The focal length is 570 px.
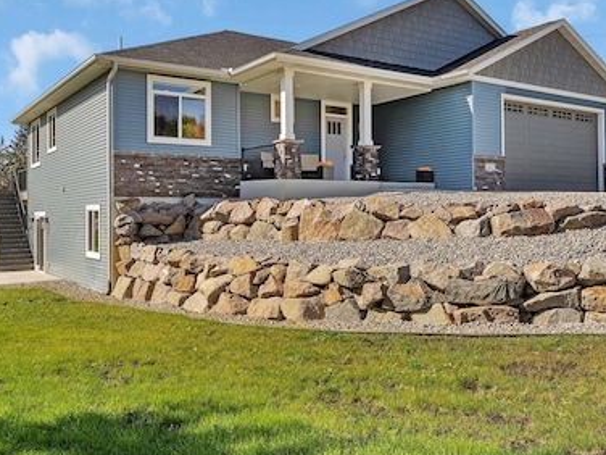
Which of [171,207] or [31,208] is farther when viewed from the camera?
[31,208]

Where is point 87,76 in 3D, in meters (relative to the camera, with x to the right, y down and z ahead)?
(-4.69, -3.33, 12.84)

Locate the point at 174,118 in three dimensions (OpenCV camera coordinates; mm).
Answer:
(-2723, -2349, 12424)

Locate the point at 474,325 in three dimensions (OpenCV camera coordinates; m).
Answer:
(2.01, 1.14, 6.54)

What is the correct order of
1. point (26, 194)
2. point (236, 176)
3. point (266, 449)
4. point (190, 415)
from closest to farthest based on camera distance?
point (266, 449), point (190, 415), point (236, 176), point (26, 194)

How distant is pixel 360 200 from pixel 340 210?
385 millimetres

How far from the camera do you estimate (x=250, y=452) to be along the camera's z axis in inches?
139

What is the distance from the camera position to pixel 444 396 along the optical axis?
4418 millimetres

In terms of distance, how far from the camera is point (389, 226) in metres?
8.89

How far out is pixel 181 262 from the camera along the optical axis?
9869mm

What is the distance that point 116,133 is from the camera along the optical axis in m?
11.8

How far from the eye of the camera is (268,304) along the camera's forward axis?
26.3ft

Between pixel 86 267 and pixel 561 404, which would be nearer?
pixel 561 404

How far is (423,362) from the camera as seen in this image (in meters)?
5.33

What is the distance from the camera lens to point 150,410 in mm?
4422

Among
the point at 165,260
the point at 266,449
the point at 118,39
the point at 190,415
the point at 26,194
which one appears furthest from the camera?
the point at 26,194

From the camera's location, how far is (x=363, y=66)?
12.5 metres

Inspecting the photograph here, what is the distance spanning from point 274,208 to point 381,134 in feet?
21.2

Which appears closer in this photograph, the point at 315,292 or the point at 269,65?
the point at 315,292

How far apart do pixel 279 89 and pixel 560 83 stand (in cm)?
750

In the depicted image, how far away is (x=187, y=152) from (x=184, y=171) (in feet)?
1.40

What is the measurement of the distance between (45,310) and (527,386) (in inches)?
311

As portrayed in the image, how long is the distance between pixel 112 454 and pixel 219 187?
941 centimetres
